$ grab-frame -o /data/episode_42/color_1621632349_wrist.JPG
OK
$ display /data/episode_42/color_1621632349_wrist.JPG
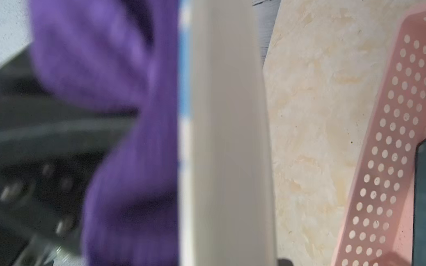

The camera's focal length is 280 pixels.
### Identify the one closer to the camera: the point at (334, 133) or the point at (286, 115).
The point at (334, 133), it seems.

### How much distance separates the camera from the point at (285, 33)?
It's about 0.635 meters away.

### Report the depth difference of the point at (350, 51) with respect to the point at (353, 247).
by 0.138 meters

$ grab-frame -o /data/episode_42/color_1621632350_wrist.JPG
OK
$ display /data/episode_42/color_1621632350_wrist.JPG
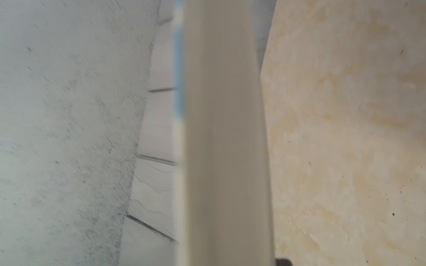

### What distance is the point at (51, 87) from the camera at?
Its depth is about 0.500 meters.

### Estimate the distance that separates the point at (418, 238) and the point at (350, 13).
Around 0.284 meters.

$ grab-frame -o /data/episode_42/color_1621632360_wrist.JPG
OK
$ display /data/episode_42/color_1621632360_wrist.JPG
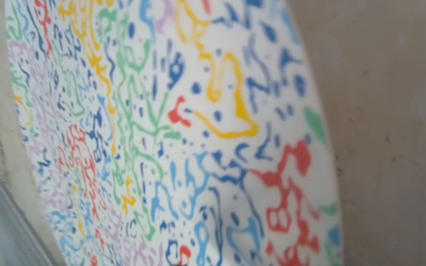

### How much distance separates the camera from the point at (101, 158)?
Roughly 0.161 meters from the viewpoint.

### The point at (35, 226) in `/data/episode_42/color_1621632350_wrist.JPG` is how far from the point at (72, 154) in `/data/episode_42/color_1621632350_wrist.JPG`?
roughly 0.137 meters

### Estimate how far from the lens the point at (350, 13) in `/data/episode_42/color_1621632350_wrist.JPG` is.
0.370 meters, roughly.

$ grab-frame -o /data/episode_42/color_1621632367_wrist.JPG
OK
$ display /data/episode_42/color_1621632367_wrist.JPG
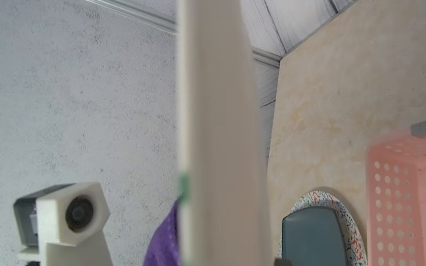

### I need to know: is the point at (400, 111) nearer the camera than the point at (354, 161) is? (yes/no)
yes

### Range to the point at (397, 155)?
Its depth is about 0.321 meters.

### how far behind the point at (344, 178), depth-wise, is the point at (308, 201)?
0.080 meters, approximately.

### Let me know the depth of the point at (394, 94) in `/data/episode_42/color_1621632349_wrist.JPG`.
0.281 meters, roughly.

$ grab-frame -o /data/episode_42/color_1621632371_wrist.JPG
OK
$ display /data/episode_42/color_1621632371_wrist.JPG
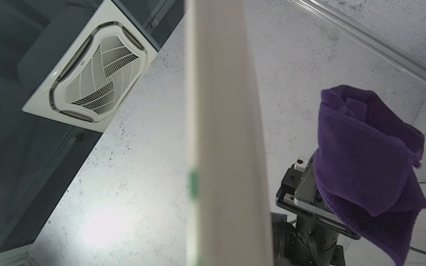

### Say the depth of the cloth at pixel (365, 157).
The depth is 0.217 meters.

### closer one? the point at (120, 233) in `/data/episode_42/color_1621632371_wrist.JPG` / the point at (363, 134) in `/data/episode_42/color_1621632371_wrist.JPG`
The point at (363, 134) in `/data/episode_42/color_1621632371_wrist.JPG` is nearer the lens.

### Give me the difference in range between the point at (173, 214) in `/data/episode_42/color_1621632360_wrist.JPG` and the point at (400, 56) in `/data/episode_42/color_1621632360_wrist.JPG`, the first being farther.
The gap is 0.060 meters.

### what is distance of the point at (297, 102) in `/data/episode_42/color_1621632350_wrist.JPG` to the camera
The point at (297, 102) in `/data/episode_42/color_1621632350_wrist.JPG` sits about 0.457 meters away.

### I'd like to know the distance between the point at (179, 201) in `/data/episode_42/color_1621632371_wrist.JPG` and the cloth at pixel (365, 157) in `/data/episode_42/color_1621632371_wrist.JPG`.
That's roughly 0.583 meters.

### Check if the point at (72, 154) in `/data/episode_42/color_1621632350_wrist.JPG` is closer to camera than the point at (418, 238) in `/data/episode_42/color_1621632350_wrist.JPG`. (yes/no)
no

